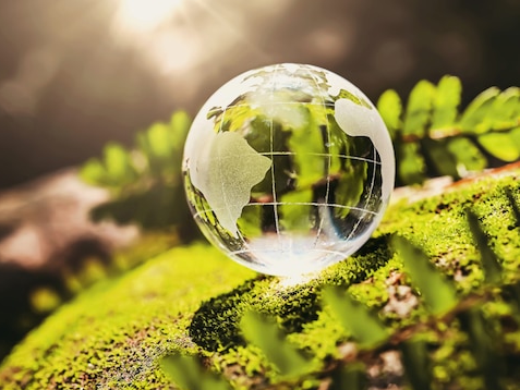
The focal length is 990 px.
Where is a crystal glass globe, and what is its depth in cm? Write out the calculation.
Position in the image: (288, 169)
Edge pixels: (268, 273), (310, 66)
Size in the image = sqrt((310 - 268)^2 + (273 - 66)^2) = 211 px
Actual size: about 5.2 cm
Distance = focal length * actual size / size in the image = 990 * 5.2 / 211 = 24.4 cm
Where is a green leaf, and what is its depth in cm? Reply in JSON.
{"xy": [486, 351], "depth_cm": 18.9}
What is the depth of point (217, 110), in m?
0.254
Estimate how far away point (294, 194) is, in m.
0.243
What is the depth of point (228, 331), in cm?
23.7
